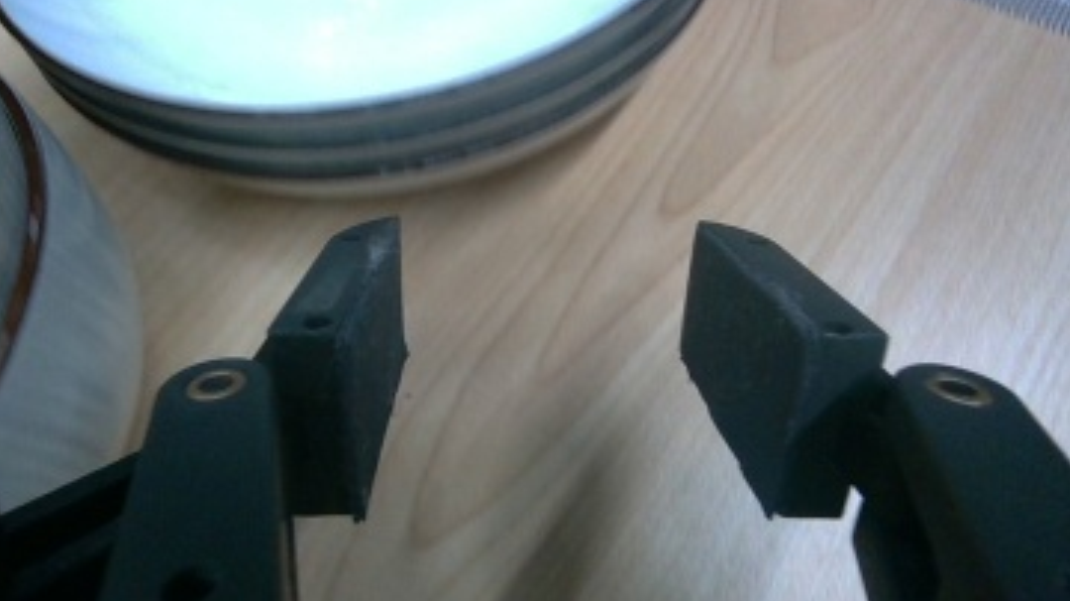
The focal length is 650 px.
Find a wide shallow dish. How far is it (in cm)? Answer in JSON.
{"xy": [322, 43], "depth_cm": 17.1}
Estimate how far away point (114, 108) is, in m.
0.12
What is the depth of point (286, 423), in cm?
7.3
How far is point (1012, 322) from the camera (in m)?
0.13
